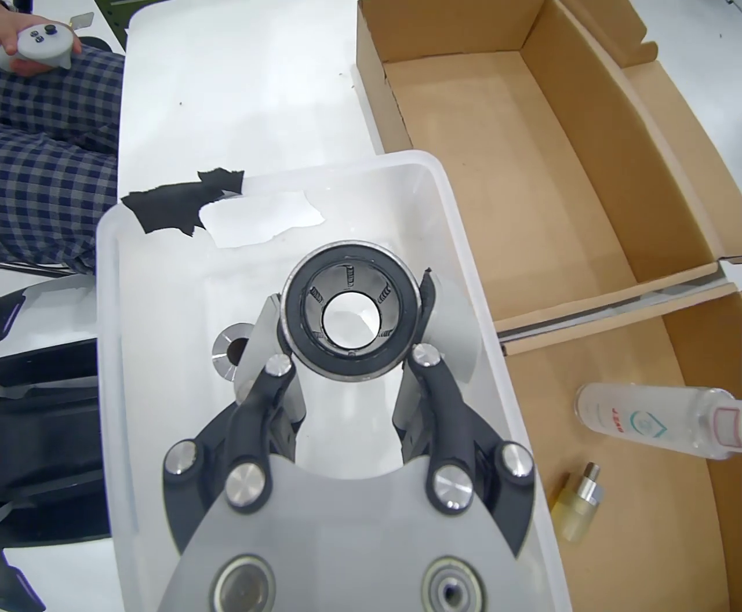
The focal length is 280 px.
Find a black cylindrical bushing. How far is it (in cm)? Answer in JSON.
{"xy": [351, 317], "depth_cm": 23.2}
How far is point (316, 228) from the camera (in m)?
0.21
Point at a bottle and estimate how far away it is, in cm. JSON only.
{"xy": [650, 421], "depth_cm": 15.4}
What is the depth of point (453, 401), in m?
0.07
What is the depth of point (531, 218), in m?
0.26
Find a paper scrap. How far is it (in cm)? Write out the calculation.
Location: (260, 216)
Edge pixels: (206, 230), (310, 204)
Size in the image = sqrt((310 - 206)^2 + (230 - 204)^2) = 107 px
True size: about 7.0 cm
Distance = focal length * true size / size in the image = 280 * 7.0 / 107 = 18.3 cm
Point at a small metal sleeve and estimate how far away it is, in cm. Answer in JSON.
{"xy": [232, 351], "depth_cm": 17.9}
